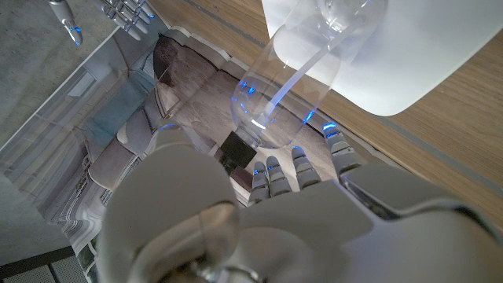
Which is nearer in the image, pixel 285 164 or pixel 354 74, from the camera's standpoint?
pixel 354 74

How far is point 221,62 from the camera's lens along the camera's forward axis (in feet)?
1.785

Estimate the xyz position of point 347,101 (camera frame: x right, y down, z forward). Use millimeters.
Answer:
(179, -75, 315)

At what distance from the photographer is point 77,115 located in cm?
73.0

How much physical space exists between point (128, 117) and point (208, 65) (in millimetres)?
372

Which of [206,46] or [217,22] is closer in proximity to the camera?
[217,22]

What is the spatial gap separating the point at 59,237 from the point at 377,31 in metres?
1.911

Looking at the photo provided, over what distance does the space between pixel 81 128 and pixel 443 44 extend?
1044 mm

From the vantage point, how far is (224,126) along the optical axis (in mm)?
454

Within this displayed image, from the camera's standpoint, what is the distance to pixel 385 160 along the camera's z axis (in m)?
0.365

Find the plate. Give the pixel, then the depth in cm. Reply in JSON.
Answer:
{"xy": [425, 54], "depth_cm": 14.8}

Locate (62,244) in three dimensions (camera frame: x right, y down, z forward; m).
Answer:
(-1.354, 0.659, 1.281)

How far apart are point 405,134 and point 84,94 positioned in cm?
102.5

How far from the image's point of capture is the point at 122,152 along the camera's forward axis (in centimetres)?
56.5

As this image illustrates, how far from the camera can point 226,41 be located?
475 mm

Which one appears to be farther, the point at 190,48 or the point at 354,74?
the point at 190,48

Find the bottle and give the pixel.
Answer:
[295,74]

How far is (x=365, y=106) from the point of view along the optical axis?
244 mm

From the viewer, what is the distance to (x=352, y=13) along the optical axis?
0.459 ft
